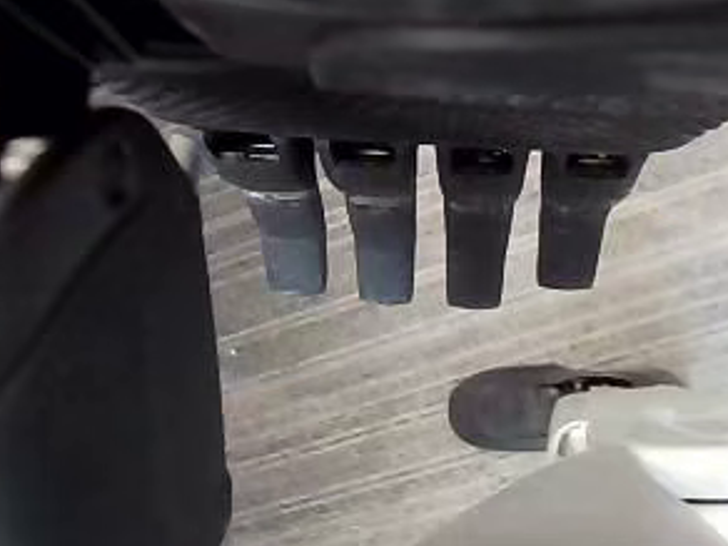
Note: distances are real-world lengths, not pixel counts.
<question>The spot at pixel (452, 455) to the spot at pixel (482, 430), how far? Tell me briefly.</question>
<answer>6.0 cm</answer>
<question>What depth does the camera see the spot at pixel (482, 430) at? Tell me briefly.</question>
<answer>I'd estimate 61.9 cm.</answer>
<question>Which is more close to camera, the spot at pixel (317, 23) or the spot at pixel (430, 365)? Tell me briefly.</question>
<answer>I'd say the spot at pixel (317, 23).</answer>
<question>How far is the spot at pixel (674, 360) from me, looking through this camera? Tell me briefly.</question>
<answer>Depth: 58.7 cm.</answer>
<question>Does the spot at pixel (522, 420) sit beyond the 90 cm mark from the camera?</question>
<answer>No</answer>
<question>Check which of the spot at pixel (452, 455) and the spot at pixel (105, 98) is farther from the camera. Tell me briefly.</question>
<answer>The spot at pixel (452, 455) is further away.</answer>
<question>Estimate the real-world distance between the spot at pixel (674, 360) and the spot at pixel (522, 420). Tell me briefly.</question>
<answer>Best guess: 13.4 cm.</answer>
